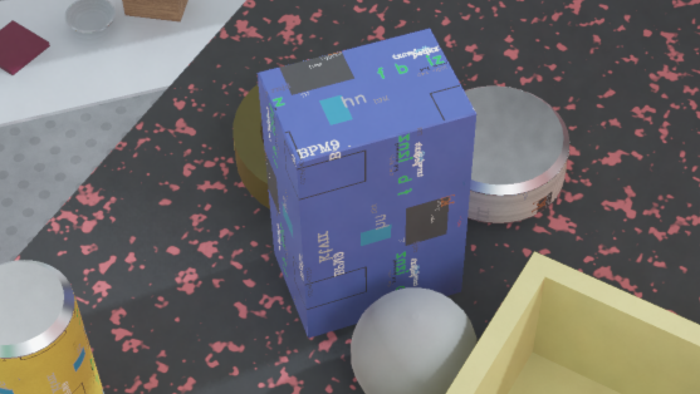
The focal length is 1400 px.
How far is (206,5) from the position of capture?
7.399 feet

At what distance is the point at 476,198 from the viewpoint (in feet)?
2.647

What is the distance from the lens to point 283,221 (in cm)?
74.8

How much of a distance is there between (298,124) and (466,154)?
88mm

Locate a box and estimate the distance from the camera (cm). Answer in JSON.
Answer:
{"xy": [367, 176], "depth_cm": 68.5}

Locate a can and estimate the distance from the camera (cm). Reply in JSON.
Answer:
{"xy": [35, 368], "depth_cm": 63.2}

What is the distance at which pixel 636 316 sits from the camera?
27.35 inches

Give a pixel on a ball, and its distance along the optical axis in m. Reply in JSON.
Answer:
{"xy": [411, 349], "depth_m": 0.700}

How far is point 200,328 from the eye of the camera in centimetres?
78.4

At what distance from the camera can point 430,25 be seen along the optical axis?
0.930 metres

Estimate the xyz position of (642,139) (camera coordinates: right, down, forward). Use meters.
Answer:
(0.181, -0.035, 0.865)

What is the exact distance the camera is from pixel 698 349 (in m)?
0.686

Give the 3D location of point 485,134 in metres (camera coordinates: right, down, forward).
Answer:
(0.080, -0.037, 0.823)

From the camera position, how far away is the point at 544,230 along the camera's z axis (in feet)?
2.700
